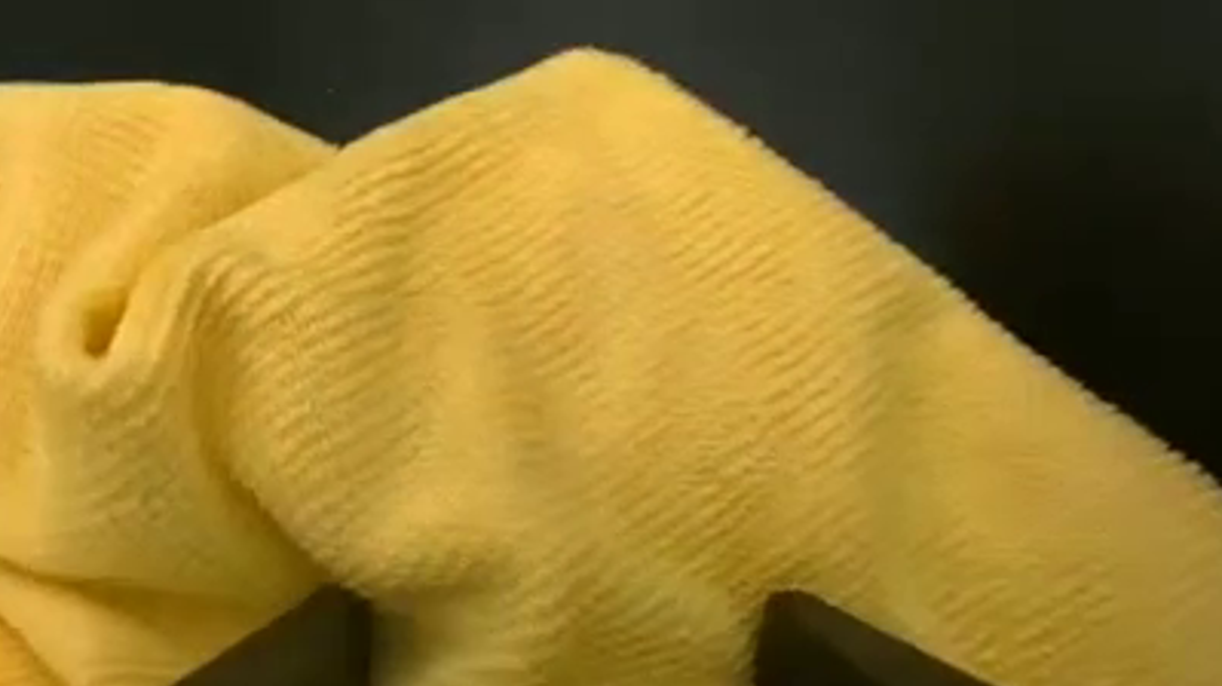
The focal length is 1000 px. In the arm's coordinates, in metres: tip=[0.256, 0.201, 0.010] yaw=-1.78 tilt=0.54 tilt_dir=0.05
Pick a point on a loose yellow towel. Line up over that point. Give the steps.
Loose yellow towel: at (549, 617)
Spot straight below the gripper: (576, 624)
Error right in the picture ≈ -0.002 m
Error up in the picture ≈ 0.002 m
Picture right, in the arm's axes = (cos(yaw), sin(yaw)) = (cos(-1.78), sin(-1.78)) = (-0.208, -0.978)
Picture up, in the arm's axes = (-sin(yaw), cos(yaw)) = (0.978, -0.208)
Move = error right · picture right + error up · picture up = -0.002 · (-0.208, -0.978) + 0.002 · (0.978, -0.208) = (0.002, 0.002) m
Goal = tip + move = (0.256, 0.201) + (0.002, 0.002) = (0.258, 0.203) m
Length of the move = √(0.002² + 0.002²) = 0.003 m
Lined up before the move (within 0.02 m)? 0.003 < 0.02, so yes
